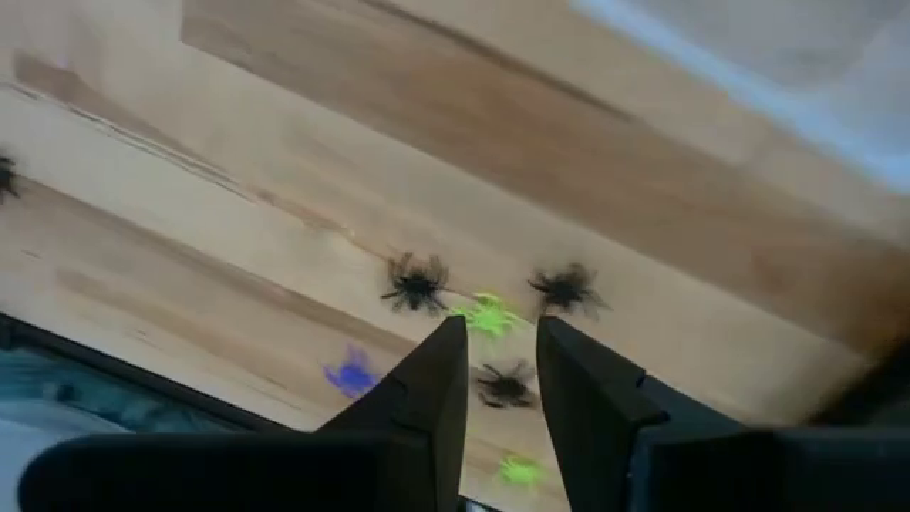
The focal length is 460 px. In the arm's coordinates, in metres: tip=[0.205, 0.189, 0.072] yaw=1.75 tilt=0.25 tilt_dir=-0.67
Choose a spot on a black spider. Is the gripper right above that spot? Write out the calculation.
Black spider: pixel (418, 282)
Going straight down, the gripper lands at: (532, 199)
Error right in the image ≈ -0.047 m
Error up in the image ≈ -0.042 m
Image right, in the arm's axes = (cos(yaw), sin(yaw)) = (cos(1.75), sin(1.75)) = (-0.178, 0.984)
Image up, in the arm's axes = (-sin(yaw), cos(yaw)) = (-0.984, -0.178)
Move = error right × image right + error up × image up = -0.047 × (-0.178, 0.984) + (-0.042) × (-0.984, -0.178) = (0.050, -0.039) m
New position = tip + move = (0.205, 0.189) + (0.050, -0.039) = (0.255, 0.150) m
Length of the move = √(0.050² + (-0.039)²) = 0.063 m
Lined up (within 0.02 m)? 0.063 ≥ 0.02, so no
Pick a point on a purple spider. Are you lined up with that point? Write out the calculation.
Purple spider: pixel (351, 377)
Going straight down, the gripper lands at: (532, 199)
Error right in the image ≈ -0.086 m
Error up in the image ≈ -0.103 m
Image right, in the arm's axes = (cos(yaw), sin(yaw)) = (cos(1.75), sin(1.75)) = (-0.178, 0.984)
Image up, in the arm's axes = (-sin(yaw), cos(yaw)) = (-0.984, -0.178)
Move = error right × image right + error up × image up = -0.086 × (-0.178, 0.984) + (-0.103) × (-0.984, -0.178) = (0.117, -0.066) m
New position = tip + move = (0.205, 0.189) + (0.117, -0.066) = (0.322, 0.123) m
Length of the move = √(0.117² + (-0.066)²) = 0.134 m
Lined up (within 0.02 m)? 0.134 ≥ 0.02, so no
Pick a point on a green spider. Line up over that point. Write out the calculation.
Green spider: pixel (519, 470)
Going straight down, the gripper lands at: (532, 199)
Error right in the image ≈ 0.005 m, ignoring height (the point only appears left of the landing spot because of the viewpoint)
Error up in the image ≈ -0.163 m
Image right, in the arm's axes = (cos(yaw), sin(yaw)) = (cos(1.75), sin(1.75)) = (-0.178, 0.984)
Image up, in the arm's axes = (-sin(yaw), cos(yaw)) = (-0.984, -0.178)
Move = error right × image right + error up × image up = 0.005 × (-0.178, 0.984) + (-0.163) × (-0.984, -0.178) = (0.160, 0.034) m
New position = tip + move = (0.205, 0.189) + (0.160, 0.034) = (0.365, 0.223) m
Length of the move = √(0.160² + 0.034²) = 0.164 m
Lined up to begin with (within 0.02 m)? 0.164 ≥ 0.02, so no
